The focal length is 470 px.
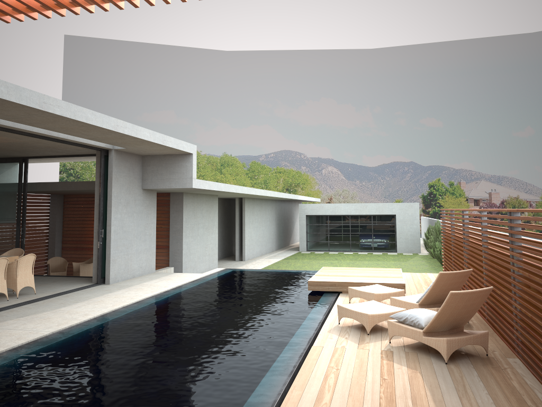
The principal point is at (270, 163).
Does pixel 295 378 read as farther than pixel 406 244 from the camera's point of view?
No

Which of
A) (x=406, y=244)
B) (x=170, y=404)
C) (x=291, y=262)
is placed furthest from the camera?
(x=406, y=244)

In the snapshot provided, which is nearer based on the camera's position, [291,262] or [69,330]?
[69,330]

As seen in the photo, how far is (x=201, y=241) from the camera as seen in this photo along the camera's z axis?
16.9 meters

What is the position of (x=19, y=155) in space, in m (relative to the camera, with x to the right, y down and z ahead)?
(-6.82, -0.23, 12.70)

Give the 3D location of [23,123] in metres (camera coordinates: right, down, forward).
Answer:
(-4.28, -0.71, 8.07)

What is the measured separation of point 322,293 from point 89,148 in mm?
6297

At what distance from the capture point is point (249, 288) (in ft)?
34.6

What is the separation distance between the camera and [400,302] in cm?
757

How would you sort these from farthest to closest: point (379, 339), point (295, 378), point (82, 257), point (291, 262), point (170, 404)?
point (291, 262), point (82, 257), point (379, 339), point (295, 378), point (170, 404)

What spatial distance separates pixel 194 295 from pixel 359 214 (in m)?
18.3

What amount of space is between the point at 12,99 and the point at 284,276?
8.04 m

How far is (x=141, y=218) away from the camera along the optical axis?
12732mm

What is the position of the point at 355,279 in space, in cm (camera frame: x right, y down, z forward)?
(184, 249, 1011)

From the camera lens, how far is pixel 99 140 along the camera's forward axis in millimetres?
10054

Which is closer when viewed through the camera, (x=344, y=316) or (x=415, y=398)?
(x=415, y=398)

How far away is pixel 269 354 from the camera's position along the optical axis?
5.73 m

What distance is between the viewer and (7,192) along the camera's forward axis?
13.1m

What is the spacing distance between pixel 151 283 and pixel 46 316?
11.7 feet

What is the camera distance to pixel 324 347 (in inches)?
235

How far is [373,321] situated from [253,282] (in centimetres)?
527

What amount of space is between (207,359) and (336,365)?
60.1 inches

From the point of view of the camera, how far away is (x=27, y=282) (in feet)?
31.7
